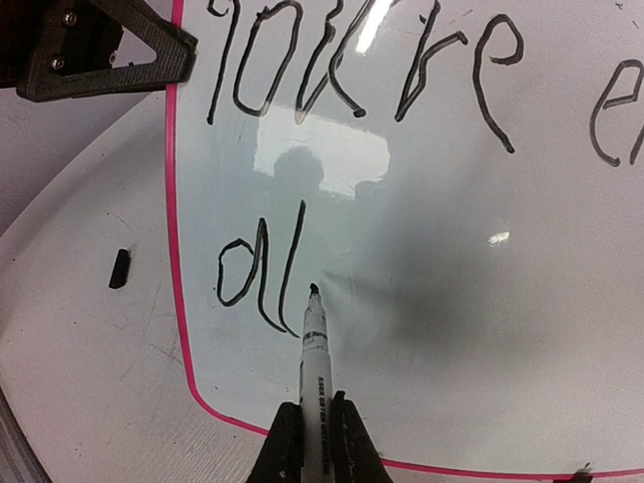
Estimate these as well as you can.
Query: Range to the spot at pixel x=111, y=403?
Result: approximately 24.2 cm
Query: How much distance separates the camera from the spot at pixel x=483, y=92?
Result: approximately 10.6 cm
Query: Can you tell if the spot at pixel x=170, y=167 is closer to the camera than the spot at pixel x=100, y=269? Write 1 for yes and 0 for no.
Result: 1
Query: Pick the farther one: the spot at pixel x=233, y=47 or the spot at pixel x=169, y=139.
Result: the spot at pixel x=169, y=139
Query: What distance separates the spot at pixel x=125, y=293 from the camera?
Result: approximately 29.9 cm
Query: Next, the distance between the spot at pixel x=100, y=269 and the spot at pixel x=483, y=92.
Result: approximately 36.6 cm
